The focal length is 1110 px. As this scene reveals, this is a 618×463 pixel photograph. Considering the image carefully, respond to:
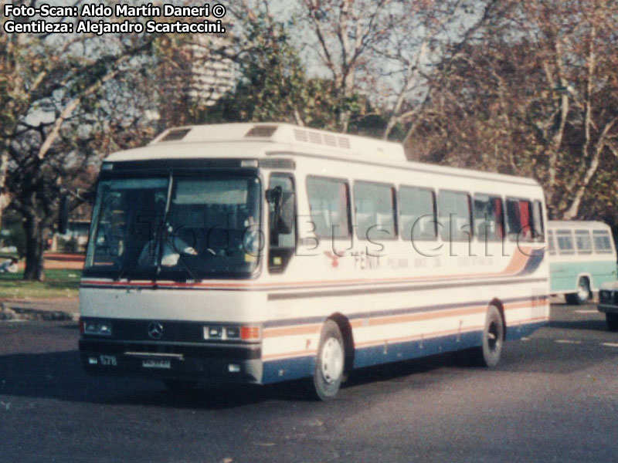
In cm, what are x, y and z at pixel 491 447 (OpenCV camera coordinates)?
(156, 185, 952)

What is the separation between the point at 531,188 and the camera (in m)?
18.8

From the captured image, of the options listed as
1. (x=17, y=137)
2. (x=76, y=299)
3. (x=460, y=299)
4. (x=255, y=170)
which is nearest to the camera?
(x=255, y=170)

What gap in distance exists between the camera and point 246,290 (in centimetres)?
1102

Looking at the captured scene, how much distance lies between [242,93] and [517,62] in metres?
9.99

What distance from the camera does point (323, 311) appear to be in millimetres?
12273

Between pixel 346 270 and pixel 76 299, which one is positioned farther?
pixel 76 299

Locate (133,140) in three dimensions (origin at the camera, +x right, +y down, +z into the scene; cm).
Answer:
(-507, -262, 3216)

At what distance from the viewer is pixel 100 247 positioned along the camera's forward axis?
1177cm

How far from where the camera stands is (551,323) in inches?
1023

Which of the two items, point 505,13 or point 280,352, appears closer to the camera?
point 280,352

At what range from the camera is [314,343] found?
39.7ft

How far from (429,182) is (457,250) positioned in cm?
116

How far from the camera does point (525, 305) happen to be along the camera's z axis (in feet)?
59.3

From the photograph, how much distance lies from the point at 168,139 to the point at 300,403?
3472 millimetres

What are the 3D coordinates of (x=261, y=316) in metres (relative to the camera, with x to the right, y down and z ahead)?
(-0.47, 0.85, 11.13)

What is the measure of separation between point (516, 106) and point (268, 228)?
86.1 ft

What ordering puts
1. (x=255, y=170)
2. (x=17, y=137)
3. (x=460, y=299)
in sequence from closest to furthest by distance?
1. (x=255, y=170)
2. (x=460, y=299)
3. (x=17, y=137)

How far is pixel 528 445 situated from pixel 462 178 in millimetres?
7120

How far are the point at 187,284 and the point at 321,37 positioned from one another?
20562mm

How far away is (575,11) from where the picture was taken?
36.6m

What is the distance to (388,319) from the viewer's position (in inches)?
543

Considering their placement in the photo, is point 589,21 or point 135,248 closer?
point 135,248
